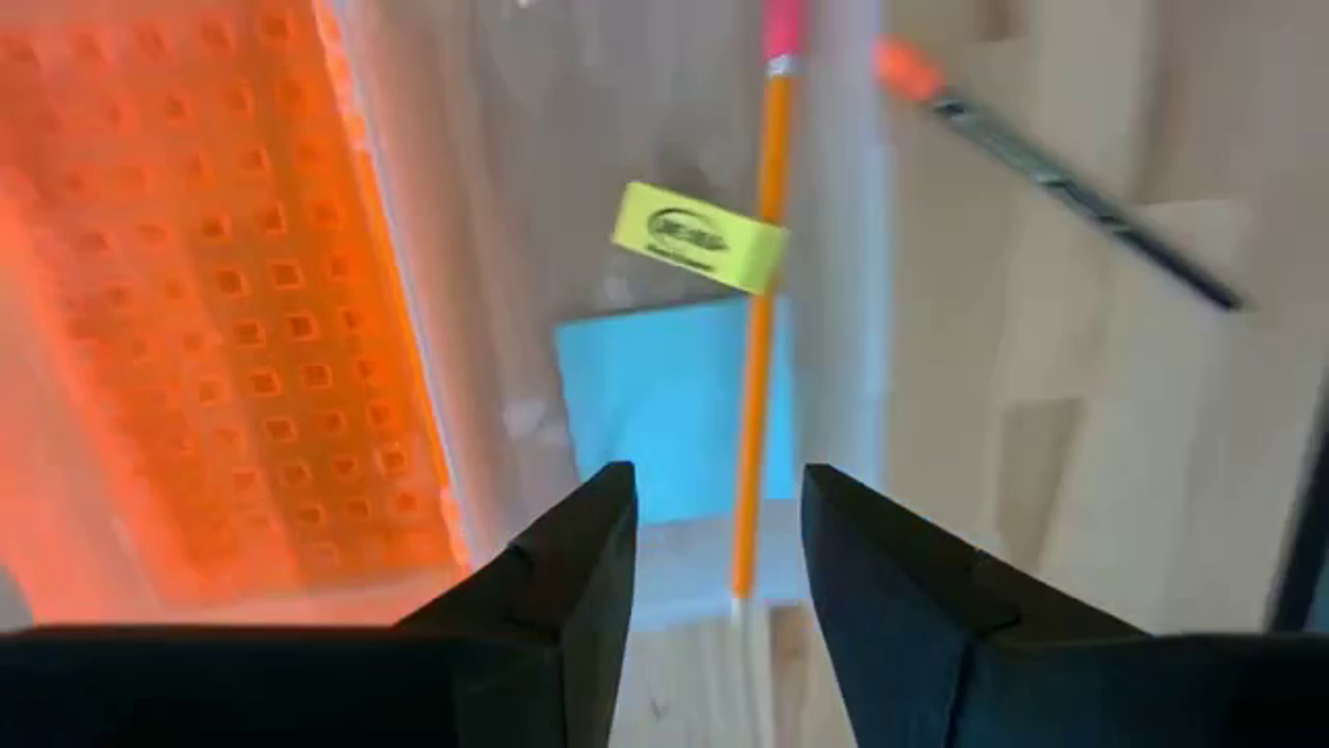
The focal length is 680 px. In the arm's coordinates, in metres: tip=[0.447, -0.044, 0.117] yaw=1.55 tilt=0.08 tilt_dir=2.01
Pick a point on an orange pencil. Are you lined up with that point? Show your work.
Orange pencil: at (758, 354)
Spot straight below the gripper: (677, 330)
Error right in the image: about 0.025 m
Error up in the image: about -0.007 m
Image right, in the arm's axes = (cos(yaw), sin(yaw)) = (cos(1.55), sin(1.55)) = (0.021, 1.000)
Image up, in the arm's axes = (-sin(yaw), cos(yaw)) = (-1.000, 0.021)
Move = error right * image right + error up * image up = 0.025 * (0.021, 1.000) + (-0.007) * (-1.000, 0.021) = (0.008, 0.025) m
Goal = tip + move = (0.447, -0.044) + (0.008, 0.025) = (0.455, -0.019) m
Distance to move = sqrt(0.008^2 + 0.025^2) = 0.026 m
Lined up (within 0.02 m)? 0.026 >= 0.02, so no
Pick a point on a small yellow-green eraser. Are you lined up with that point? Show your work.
Small yellow-green eraser: at (700, 235)
Spot straight below the gripper: (677, 330)
Error right in the image: about 0.005 m
Error up in the image: about 0.031 m
Image right, in the arm's axes = (cos(yaw), sin(yaw)) = (cos(1.55), sin(1.55)) = (0.021, 1.000)
Image up, in the arm's axes = (-sin(yaw), cos(yaw)) = (-1.000, 0.021)
Move = error right * image right + error up * image up = 0.005 * (0.021, 1.000) + 0.031 * (-1.000, 0.021) = (-0.031, 0.006) m
Goal = tip + move = (0.447, -0.044) + (-0.031, 0.006) = (0.416, -0.038) m
Distance to move = sqrt((-0.031)^2 + 0.006^2) = 0.032 m
Lined up (within 0.02 m)? 0.032 >= 0.02, so no
